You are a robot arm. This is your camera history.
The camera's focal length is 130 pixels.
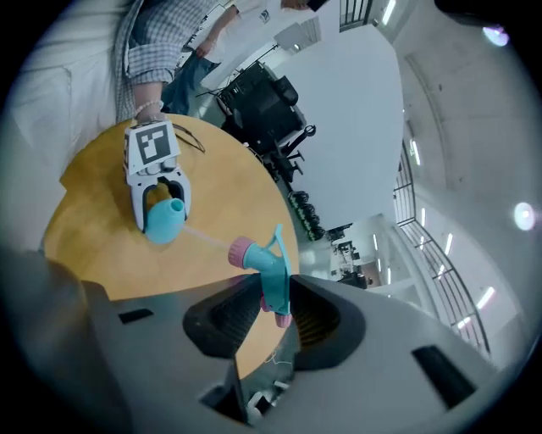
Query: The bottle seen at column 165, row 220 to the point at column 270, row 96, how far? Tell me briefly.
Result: That's roughly 153.9 cm.
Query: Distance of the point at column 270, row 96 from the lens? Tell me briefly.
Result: That's 107.3 cm.
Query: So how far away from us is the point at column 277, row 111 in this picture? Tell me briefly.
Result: About 128.2 cm.
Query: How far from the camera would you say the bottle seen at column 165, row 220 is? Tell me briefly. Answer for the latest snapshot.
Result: Its depth is about 18.6 cm.
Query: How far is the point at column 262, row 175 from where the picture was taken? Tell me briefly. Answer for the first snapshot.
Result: Somewhere near 72.6 cm.
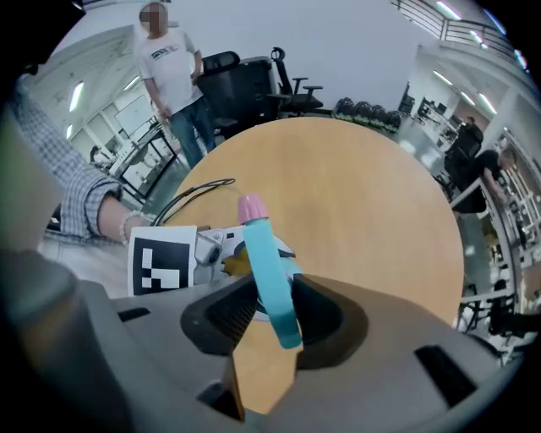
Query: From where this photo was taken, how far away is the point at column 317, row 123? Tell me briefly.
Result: 47.3 cm or so.
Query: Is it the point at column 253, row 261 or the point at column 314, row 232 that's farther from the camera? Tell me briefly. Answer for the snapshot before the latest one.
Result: The point at column 314, row 232 is more distant.
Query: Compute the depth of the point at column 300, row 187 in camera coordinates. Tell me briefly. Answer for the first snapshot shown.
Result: It's 268.4 cm away.
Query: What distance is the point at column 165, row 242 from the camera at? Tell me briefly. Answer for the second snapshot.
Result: Roughly 9.1 cm from the viewpoint.
